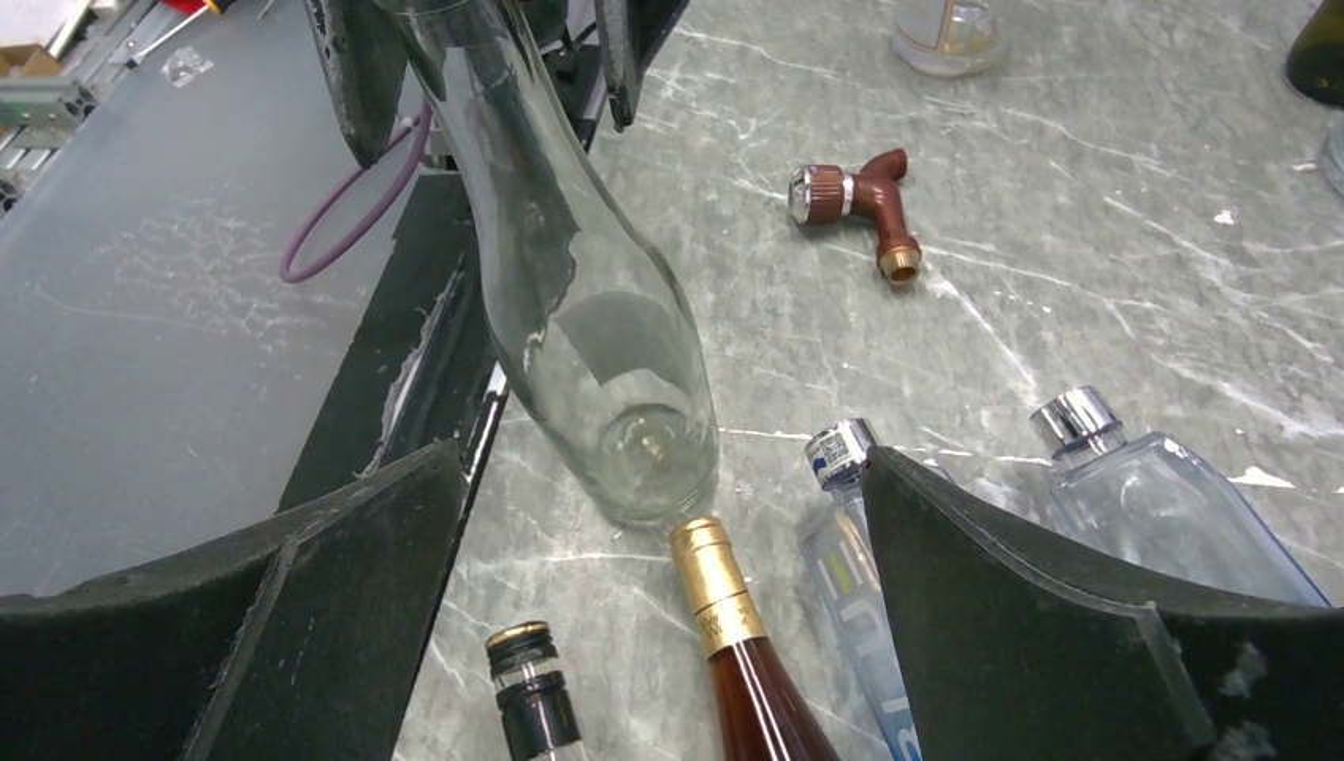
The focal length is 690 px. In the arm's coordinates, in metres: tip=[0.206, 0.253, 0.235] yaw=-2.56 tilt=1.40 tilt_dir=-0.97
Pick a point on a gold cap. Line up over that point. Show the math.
Gold cap: at (729, 611)
Spot straight below the gripper: (720, 624)
Offset right in the image: about 0.004 m
Offset up in the image: about 0.006 m
Image right, in the arm's axes = (cos(yaw), sin(yaw)) = (cos(-2.56), sin(-2.56)) = (-0.836, -0.549)
Image up, in the arm's axes = (-sin(yaw), cos(yaw)) = (0.549, -0.836)
Move = offset right * image right + offset up * image up = 0.004 * (-0.836, -0.549) + 0.006 * (0.549, -0.836) = (0.000, -0.007) m
Target = tip + move = (0.206, 0.253) + (0.000, -0.007) = (0.206, 0.246) m
Distance to move = sqrt(0.000^2 + (-0.007)^2) = 0.007 m
Lined up before the move (within 0.02 m)? 0.007 < 0.02, so yes
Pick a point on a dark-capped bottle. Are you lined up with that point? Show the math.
Dark-capped bottle: at (533, 680)
Spot straight below the gripper: (720, 624)
Offset right in the image: about -0.076 m
Offset up in the image: about -0.024 m
Image right, in the arm's axes = (cos(yaw), sin(yaw)) = (cos(-2.56), sin(-2.56)) = (-0.836, -0.549)
Image up, in the arm's axes = (-sin(yaw), cos(yaw)) = (0.549, -0.836)
Move = offset right * image right + offset up * image up = -0.076 * (-0.836, -0.549) + (-0.024) * (0.549, -0.836) = (0.050, 0.062) m
Target = tip + move = (0.206, 0.253) + (0.050, 0.062) = (0.256, 0.315) m
Distance to move = sqrt(0.050^2 + 0.062^2) = 0.080 m
Lined up (within 0.02 m)? 0.080 >= 0.02, so no
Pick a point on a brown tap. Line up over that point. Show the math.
Brown tap: at (862, 200)
Spot straight below the gripper: (720, 624)
Offset right in the image: about 0.098 m
Offset up in the image: about 0.267 m
Image right, in the arm's axes = (cos(yaw), sin(yaw)) = (cos(-2.56), sin(-2.56)) = (-0.836, -0.549)
Image up, in the arm's axes = (-sin(yaw), cos(yaw)) = (0.549, -0.836)
Move = offset right * image right + offset up * image up = 0.098 * (-0.836, -0.549) + 0.267 * (0.549, -0.836) = (0.065, -0.277) m
Target = tip + move = (0.206, 0.253) + (0.065, -0.277) = (0.271, -0.024) m
Distance to move = sqrt(0.065^2 + (-0.277)^2) = 0.285 m
Lined up before the move (within 0.02 m)? 0.285 >= 0.02, so no
